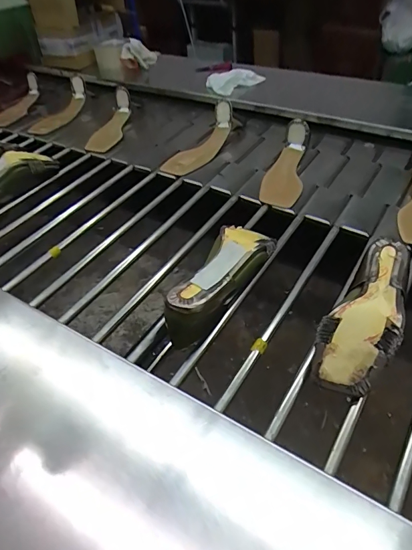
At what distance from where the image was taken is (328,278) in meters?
0.815

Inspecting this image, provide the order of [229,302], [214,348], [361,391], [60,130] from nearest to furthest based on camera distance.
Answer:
[361,391] < [229,302] < [214,348] < [60,130]

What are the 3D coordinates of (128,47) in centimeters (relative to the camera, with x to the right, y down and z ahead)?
(-22.2, -64.8, 112.9)

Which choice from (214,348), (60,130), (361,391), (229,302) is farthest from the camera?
(60,130)

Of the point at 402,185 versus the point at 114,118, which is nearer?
the point at 402,185

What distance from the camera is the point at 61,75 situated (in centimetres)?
116.0

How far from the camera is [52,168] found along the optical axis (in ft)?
2.632

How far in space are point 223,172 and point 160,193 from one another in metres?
0.133

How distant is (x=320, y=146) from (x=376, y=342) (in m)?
0.526

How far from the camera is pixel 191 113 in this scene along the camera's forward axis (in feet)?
3.227

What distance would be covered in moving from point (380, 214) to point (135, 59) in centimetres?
82.5

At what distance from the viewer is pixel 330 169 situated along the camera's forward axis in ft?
2.516

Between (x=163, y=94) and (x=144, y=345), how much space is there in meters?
0.761

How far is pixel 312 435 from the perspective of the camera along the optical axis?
63.2 cm

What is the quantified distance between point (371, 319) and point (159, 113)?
0.786 meters

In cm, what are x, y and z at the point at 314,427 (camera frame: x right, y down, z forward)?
(17.3, 24.4, 63.4)

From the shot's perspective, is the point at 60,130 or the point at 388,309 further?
the point at 60,130

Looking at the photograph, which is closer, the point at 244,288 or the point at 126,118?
the point at 244,288

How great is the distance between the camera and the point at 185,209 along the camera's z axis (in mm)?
714

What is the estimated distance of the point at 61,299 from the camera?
0.812 meters

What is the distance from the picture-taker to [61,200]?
2.537 feet

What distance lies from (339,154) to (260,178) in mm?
179

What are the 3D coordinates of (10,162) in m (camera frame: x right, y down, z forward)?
(-0.365, -0.209, 0.738)
